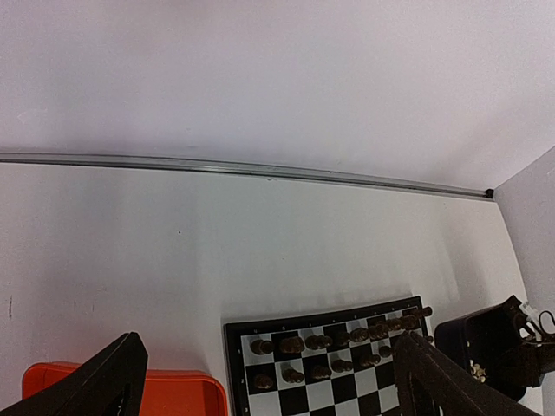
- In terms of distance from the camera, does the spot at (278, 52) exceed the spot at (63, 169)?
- no
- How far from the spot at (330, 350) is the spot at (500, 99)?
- 17.3 inches
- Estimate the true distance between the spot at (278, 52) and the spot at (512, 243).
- 29.0 inches
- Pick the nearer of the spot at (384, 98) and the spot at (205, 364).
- the spot at (205, 364)
